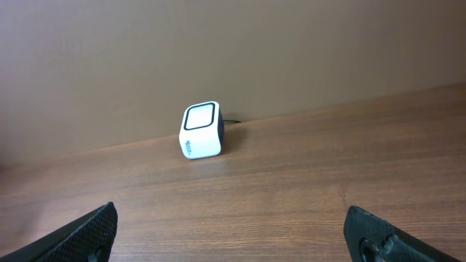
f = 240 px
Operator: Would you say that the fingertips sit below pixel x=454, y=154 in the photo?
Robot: Yes.
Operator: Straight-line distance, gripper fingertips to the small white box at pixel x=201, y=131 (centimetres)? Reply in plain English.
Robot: The small white box is located 41.6 cm from the end effector's fingertips.
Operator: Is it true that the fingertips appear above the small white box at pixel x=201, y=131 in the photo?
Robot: No.
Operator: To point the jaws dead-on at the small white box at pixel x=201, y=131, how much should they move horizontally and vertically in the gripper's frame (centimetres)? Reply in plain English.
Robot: To line the gripper up with the small white box at pixel x=201, y=131 in its own frame, it should move 6.6 cm to the left and 14.1 cm down.
